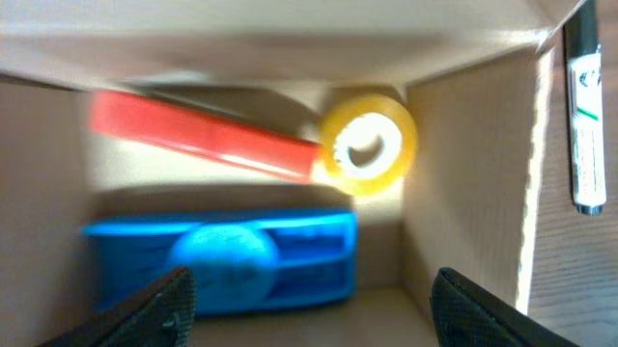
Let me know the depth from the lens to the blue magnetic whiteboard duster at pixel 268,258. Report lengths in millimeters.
~168 mm.
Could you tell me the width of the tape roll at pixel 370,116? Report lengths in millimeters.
~54 mm.
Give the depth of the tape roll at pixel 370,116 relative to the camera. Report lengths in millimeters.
~168 mm.
